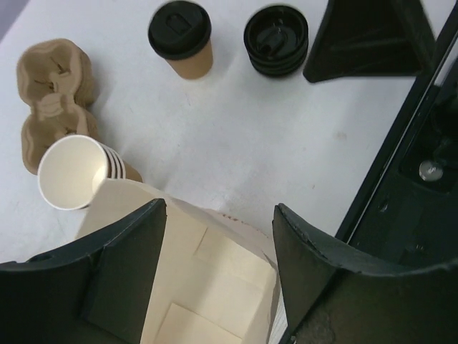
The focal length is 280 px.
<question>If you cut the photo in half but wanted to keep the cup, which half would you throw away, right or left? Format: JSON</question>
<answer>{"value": "right"}</answer>
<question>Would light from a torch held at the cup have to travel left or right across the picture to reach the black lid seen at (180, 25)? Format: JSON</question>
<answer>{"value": "right"}</answer>
